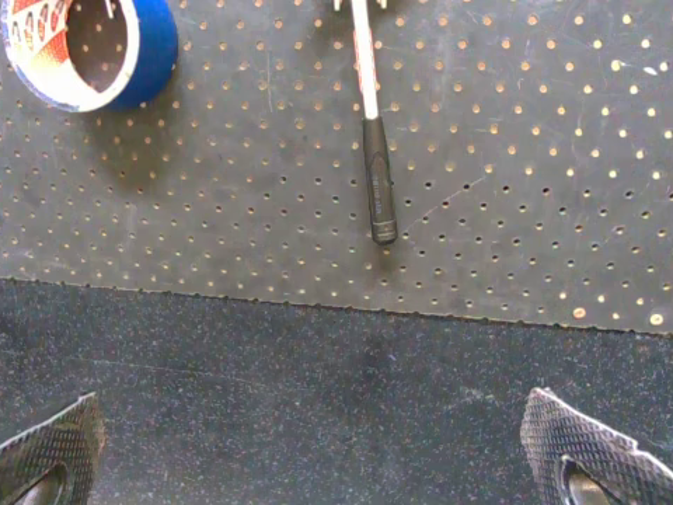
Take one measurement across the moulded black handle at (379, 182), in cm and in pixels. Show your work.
Actual size ≈ 8.6 cm
Edge pixels: (372, 119), (386, 244)
Size in pixels = √((386 - 372)² + (244 - 119)²) = 126 px
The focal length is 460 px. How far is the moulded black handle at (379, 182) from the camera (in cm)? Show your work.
Distance from the camera = focal length · actual size / size in pixels = 460 · 8.6 / 126 = 31.4 cm
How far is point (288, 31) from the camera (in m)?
0.292
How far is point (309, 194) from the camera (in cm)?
33.3
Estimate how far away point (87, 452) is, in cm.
9.1
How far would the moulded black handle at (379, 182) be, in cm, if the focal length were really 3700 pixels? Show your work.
Distance from the camera = focal length · actual size / size in pixels = 3700 · 8.6 / 126 = 252.5 cm
